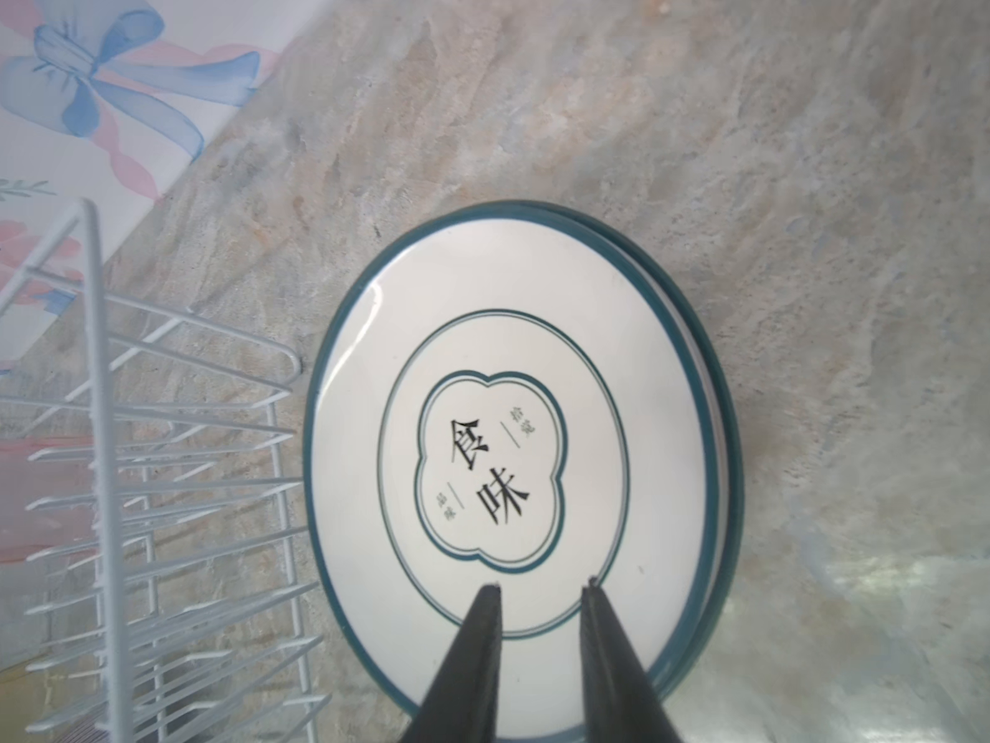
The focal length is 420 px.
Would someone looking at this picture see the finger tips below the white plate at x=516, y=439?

Yes.

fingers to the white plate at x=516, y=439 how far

7.3 cm.

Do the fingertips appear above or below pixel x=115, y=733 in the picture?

Above.

